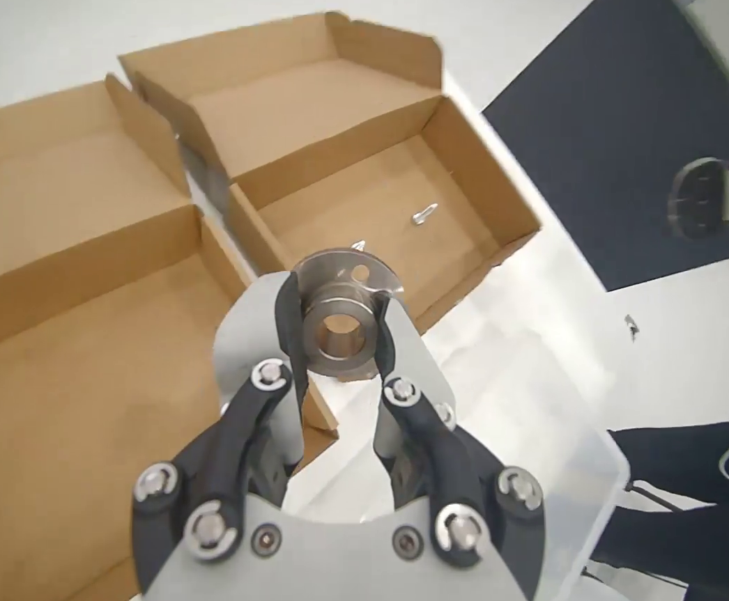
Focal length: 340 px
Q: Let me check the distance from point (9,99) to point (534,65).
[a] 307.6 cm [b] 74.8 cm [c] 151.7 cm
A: [c] 151.7 cm
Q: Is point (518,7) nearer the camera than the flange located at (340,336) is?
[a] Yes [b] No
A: [b] No
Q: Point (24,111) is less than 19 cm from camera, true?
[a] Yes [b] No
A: [b] No
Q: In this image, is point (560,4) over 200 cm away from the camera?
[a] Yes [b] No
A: [a] Yes
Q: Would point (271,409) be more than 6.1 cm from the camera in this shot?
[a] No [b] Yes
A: [b] Yes
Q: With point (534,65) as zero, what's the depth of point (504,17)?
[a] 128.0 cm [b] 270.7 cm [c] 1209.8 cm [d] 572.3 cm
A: [a] 128.0 cm
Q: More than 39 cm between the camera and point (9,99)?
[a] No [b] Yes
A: [b] Yes
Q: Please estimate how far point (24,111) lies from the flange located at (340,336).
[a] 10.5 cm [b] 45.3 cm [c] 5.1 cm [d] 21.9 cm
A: [b] 45.3 cm
